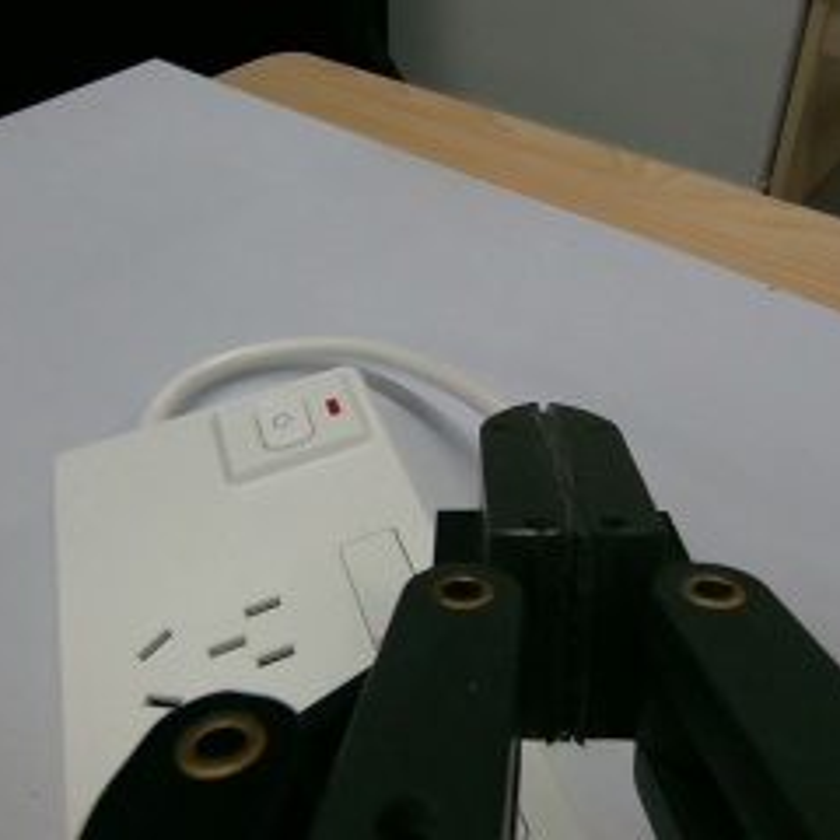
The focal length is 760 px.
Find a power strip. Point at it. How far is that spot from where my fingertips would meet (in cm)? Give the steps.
Where the fingertips would meet: pixel (538, 463), depth: about 11.2 cm
Power strip: pixel (246, 523), depth: about 18.1 cm
Ahead = object depth - fingertip depth = 18.1 - 11.2 = 6.9 cm
Right of the fingertips: about -6.4 cm
Down from the fingertips: about 1.8 cm
Total distance = sqrt(ahead^2 + right^2 + down^2) = sqrt(6.9^2 + (-6.4)^2 + 1.8^2) = 9.6 cm
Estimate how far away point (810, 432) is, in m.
0.23
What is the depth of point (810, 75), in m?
1.20
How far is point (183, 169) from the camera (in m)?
0.37
